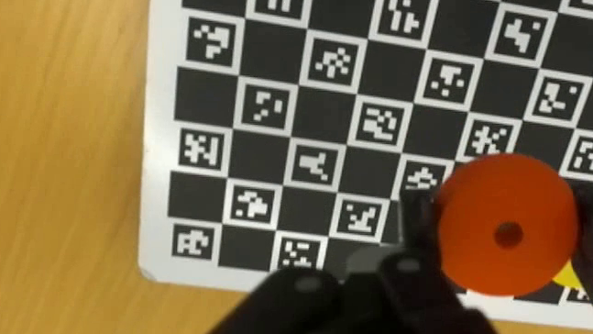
1. What distance is there between the surface at 147,143 and the surface at 290,2? Use a full sentence.
A straight line from the surface at 147,143 to the surface at 290,2 would be 7.1 cm long.
2. I need to know: is the surface at 180,67 over 10 cm from the camera?
Yep
3. If I'm looking through this camera, how far away is the surface at 147,143? Use a full sentence.
Relative to the camera, the surface at 147,143 sits at a depth of 24.0 cm.
